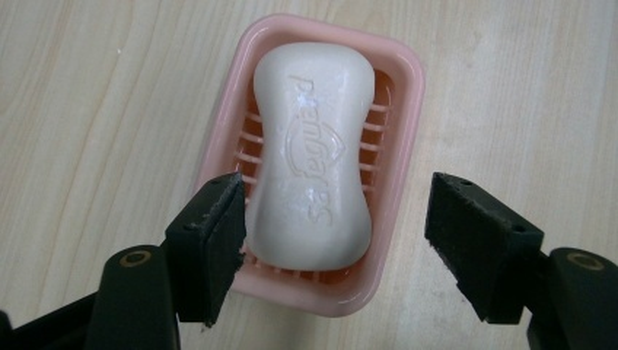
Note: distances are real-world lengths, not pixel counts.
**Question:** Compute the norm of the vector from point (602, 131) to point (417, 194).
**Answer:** 104 mm.

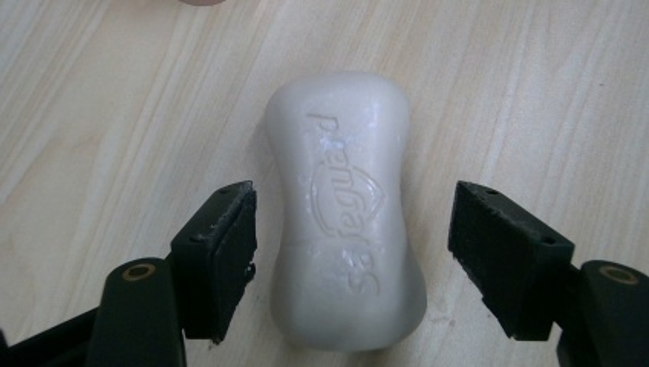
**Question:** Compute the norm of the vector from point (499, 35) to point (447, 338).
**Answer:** 125 mm.

